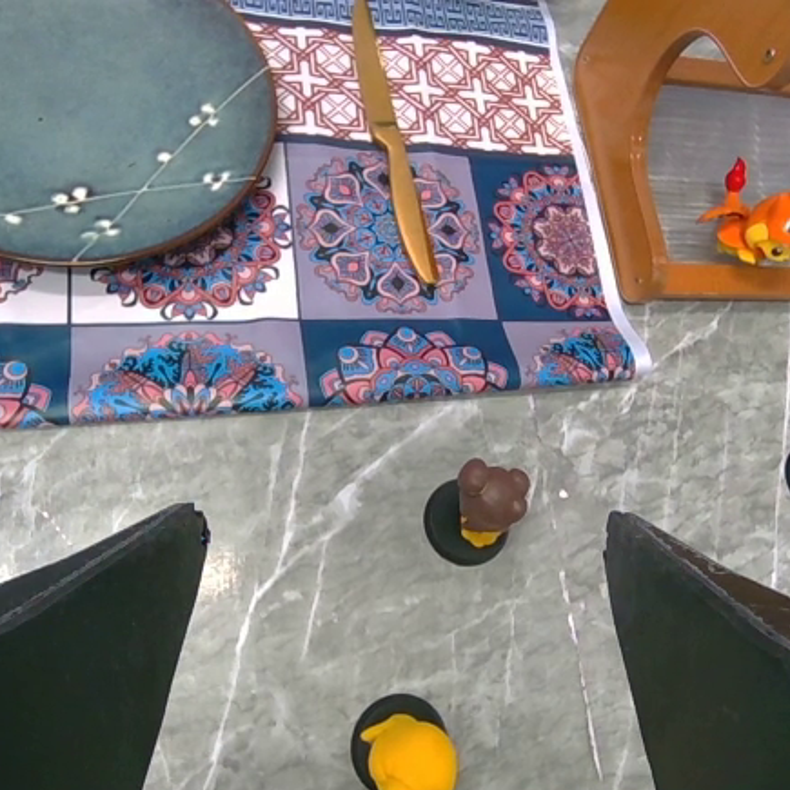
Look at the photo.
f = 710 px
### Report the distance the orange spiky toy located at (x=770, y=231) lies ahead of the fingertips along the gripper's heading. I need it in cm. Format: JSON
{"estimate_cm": 27.3}

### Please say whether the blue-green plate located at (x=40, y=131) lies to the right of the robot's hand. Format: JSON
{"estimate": false}

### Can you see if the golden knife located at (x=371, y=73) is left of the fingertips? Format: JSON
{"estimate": true}

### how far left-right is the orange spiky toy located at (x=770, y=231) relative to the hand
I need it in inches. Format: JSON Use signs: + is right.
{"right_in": 7.8}

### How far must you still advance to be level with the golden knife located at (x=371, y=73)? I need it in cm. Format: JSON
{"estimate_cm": 38.3}

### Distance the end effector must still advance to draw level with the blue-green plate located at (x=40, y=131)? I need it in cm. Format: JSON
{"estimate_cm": 28.0}

